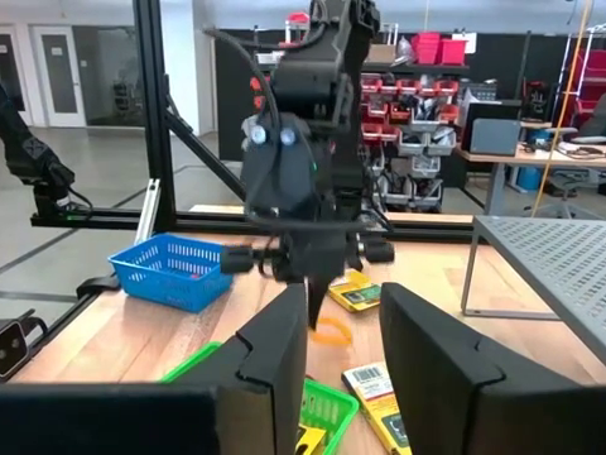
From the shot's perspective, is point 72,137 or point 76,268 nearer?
point 76,268

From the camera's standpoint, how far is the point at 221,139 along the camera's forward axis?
4.765 meters

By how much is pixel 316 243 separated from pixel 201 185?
385.9 centimetres

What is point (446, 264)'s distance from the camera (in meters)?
0.697

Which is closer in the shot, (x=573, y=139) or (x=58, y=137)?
(x=573, y=139)

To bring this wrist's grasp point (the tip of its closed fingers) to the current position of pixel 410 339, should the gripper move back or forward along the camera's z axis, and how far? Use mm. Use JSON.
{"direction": "back", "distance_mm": 28}

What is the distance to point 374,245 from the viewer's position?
0.435 metres

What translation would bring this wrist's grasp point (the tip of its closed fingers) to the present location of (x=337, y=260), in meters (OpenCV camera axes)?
(0.021, 0.011, 0.257)

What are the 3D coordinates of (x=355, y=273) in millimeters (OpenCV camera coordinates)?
(81, 71, 631)

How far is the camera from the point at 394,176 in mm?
2473

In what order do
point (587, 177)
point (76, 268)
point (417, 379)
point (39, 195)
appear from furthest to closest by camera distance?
point (587, 177), point (76, 268), point (39, 195), point (417, 379)

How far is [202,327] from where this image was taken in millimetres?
503

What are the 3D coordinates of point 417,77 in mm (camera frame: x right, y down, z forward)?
(634, -830, 2251)

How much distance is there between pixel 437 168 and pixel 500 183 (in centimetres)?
56.0

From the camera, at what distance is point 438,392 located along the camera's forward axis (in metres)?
0.069

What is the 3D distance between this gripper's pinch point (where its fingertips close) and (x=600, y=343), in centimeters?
25.8

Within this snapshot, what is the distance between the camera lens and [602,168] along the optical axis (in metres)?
2.157

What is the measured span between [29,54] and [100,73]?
84.1 centimetres

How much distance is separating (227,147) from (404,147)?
2.897 meters

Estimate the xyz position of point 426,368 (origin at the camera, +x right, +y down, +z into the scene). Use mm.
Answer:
(22, 26, 74)

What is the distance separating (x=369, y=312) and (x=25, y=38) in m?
5.837

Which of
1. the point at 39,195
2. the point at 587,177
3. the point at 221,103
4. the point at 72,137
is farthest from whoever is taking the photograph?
the point at 72,137

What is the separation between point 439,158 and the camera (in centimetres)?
234.7

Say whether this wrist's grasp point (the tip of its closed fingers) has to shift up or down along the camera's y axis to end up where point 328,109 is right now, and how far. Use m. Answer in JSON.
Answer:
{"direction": "up", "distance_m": 0.129}

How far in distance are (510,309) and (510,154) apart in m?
1.930

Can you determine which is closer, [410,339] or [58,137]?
[410,339]

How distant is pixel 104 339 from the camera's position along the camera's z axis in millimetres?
471
